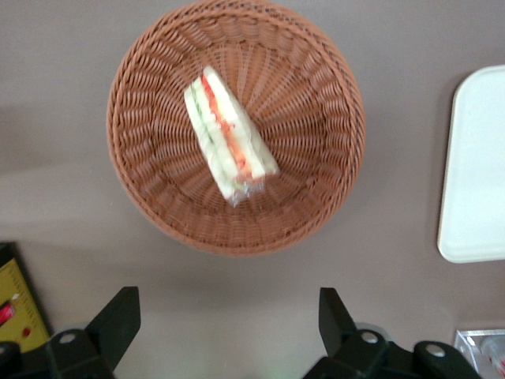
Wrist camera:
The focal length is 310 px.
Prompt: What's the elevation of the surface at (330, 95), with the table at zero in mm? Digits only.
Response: 36

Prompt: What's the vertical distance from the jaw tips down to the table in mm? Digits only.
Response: 263

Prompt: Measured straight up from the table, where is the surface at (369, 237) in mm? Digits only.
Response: 0

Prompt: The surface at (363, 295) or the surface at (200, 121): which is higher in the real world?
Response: surface at (200, 121)

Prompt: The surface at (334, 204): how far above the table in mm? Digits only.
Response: 58

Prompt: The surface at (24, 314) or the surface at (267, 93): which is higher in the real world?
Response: surface at (24, 314)

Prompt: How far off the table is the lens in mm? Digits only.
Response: 395

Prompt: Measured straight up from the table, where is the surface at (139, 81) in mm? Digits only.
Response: 41

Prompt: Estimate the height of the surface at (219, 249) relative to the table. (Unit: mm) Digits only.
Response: 57

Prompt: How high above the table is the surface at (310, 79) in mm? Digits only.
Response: 17

